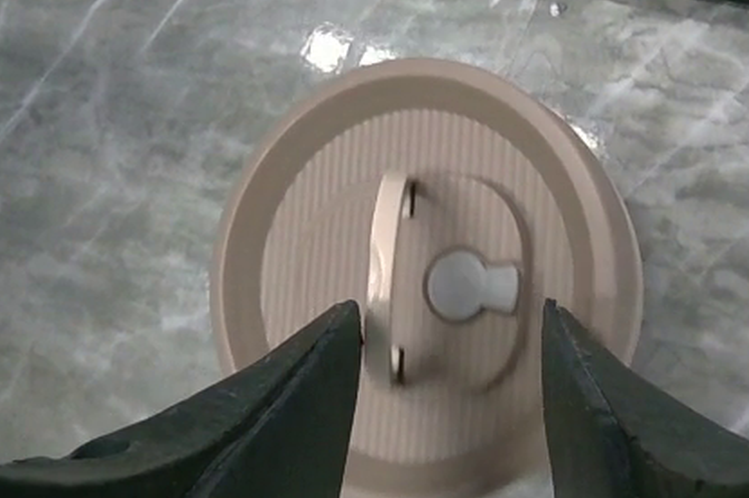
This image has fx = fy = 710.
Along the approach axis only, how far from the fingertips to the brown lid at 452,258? The fingertips would draw even with the brown lid at 452,258 after a forward move of 23 mm.
